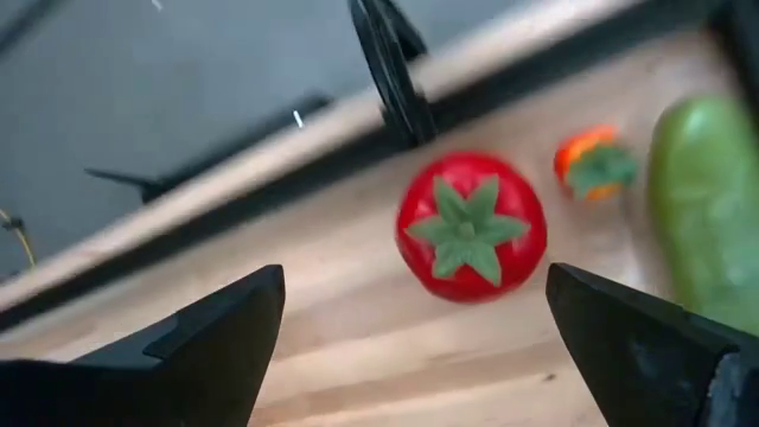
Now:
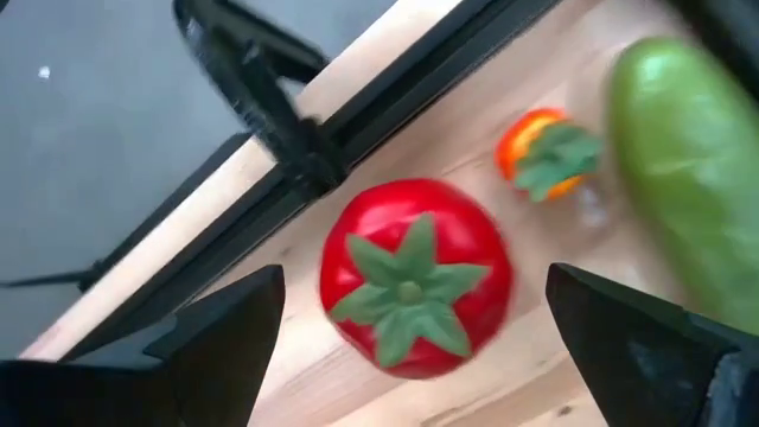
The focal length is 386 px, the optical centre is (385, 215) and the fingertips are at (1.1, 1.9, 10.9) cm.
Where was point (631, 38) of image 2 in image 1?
[694, 88]
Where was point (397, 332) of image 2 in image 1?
[451, 256]
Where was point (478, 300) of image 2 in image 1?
[515, 250]
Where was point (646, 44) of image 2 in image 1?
[700, 99]
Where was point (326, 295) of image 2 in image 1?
[404, 218]
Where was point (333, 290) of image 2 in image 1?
[411, 215]
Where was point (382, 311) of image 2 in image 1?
[443, 239]
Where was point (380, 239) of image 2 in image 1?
[457, 186]
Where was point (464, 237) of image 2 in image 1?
[517, 202]
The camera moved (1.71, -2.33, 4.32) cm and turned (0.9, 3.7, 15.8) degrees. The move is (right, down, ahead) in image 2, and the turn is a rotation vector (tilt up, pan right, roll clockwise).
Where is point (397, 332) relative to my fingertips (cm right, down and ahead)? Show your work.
Match in image 1: (451, 256)
Lens distortion: small
Corrected for the turn = (451, 256) rotated by (-0.9, -3.7, -15.8) degrees = (435, 246)
Shift in y = 246 - 332 = -86 px
Pixels from centre = 246 - 215 = 31 px
Depth = (focal length · move down - pixels from centre · move ahead) / shift = (386 · (-2.33) - 31 · 4.32) / (-86) = (-899.38 - 133.92) / (-86) = -1033.3 / (-86) = 12.0 cm
Right of the camera = (x - centre x) · depth / focal length = (397 - 385) · 12.0 / 386 = 0.4 cm
Down from the camera = (y - centre y) · depth / focal length = (332 - 215) · 12.0 / 386 = 3.6 cm
From the fingertips = (right, down, depth) - fingertips = (0.4, 3.6, 12.0) - (1.1, 1.9, 10.9) = (-0.7, 1.7, 1.1) cm
Between the fingers? no
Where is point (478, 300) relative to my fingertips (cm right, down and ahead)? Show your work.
Match in image 1: (515, 250)
Lens distortion: small
Corrected for the turn = (515, 250) rotated by (-0.9, -3.7, -15.8) degrees = (493, 223)
Shift in y = 223 - 300 = -77 px
Pixels from centre = 223 - 215 = 8 px
Depth = (focal length · move down - pixels from centre · move ahead) / shift = (386 · (-2.33) - 8 · 4.32) / (-77) = (-899.38 - 34.56) / (-77) = -933.94 / (-77) = 12.1 cm
Right of the camera = (x - centre x) · depth / focal length = (478 - 385) · 12.1 / 386 = 2.9 cm
Down from the camera = (y - centre y) · depth / focal length = (300 - 215) · 12.1 / 386 = 2.7 cm
From the fingertips = (right, down, depth) - fingertips = (2.9, 2.7, 12.1) - (1.1, 1.9, 10.9) = (1.8, 0.8, 1.2) cm
Between the fingers? maybe
